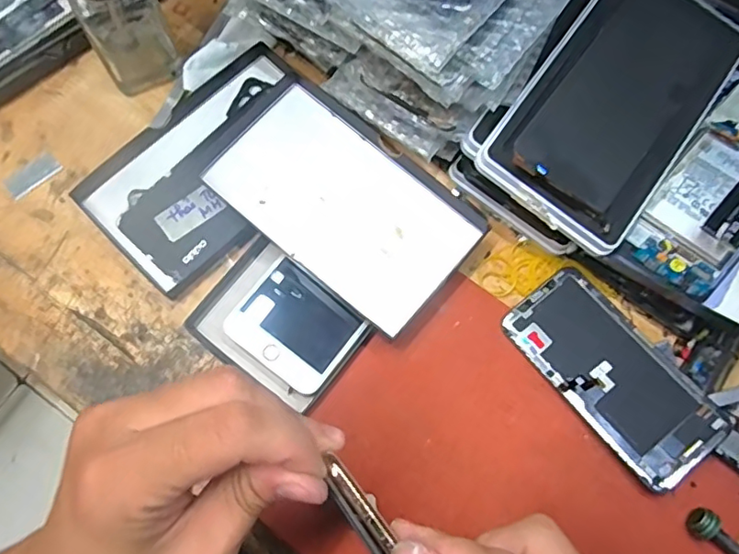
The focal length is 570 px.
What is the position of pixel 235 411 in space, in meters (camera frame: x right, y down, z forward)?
(-0.046, 0.046, 0.191)

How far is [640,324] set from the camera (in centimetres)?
38.8

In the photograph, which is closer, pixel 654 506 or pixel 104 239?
pixel 654 506

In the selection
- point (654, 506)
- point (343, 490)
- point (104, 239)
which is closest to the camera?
point (343, 490)

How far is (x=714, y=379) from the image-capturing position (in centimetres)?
37.3

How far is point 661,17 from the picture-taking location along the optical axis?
0.370m

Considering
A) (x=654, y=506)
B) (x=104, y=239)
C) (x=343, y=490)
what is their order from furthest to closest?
(x=104, y=239) > (x=654, y=506) > (x=343, y=490)

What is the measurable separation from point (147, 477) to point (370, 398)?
198 millimetres

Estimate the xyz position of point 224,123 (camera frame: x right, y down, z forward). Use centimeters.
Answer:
(-10.6, -11.2, 41.1)

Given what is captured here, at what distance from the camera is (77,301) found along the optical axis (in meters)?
0.373

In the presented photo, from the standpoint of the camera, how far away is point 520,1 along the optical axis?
1.010 feet

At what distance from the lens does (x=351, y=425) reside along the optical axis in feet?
1.174

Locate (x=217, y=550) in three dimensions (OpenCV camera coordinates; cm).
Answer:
(-5.5, 9.9, 20.2)

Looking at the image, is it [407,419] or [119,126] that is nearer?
[407,419]

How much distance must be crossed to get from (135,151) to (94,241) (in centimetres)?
7.0

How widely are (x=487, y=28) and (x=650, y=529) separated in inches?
12.12

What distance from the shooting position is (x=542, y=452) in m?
0.359

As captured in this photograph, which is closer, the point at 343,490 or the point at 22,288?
the point at 343,490

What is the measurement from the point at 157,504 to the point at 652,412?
0.299m

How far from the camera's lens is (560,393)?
1.204ft

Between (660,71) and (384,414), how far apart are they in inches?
11.03

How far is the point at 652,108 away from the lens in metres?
0.361

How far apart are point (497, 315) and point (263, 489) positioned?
22.3 cm
